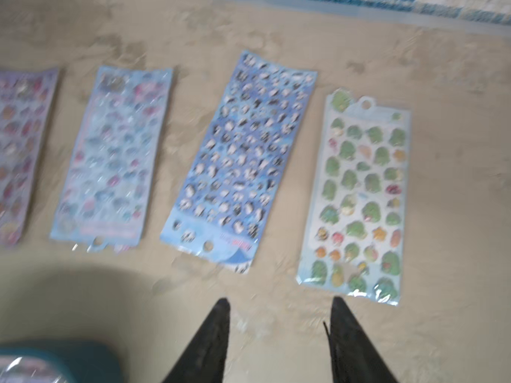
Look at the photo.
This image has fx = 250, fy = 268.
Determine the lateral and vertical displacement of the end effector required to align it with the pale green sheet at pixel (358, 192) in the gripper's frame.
right by 8.0 cm and down by 4.7 cm
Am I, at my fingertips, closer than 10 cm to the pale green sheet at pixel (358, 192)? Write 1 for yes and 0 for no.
0
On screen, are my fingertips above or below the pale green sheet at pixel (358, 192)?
below
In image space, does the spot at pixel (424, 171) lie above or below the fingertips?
above
